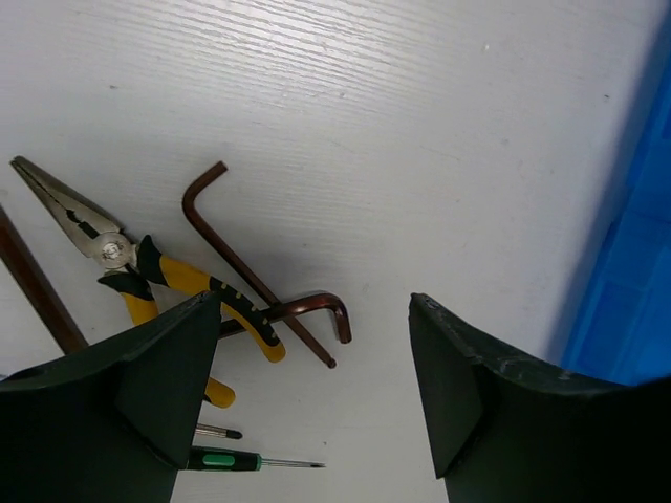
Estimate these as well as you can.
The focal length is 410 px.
Query: If a scanner read this picture from top to bottom, which of the shorter black-handled screwdriver @ x=203, y=458 or the brown hex key @ x=278, y=311 would get scanned last?
Result: The shorter black-handled screwdriver.
Query: Pushing it away from the image centre, which direction does the shorter black-handled screwdriver @ x=203, y=458 go: left or right?
Result: Left.
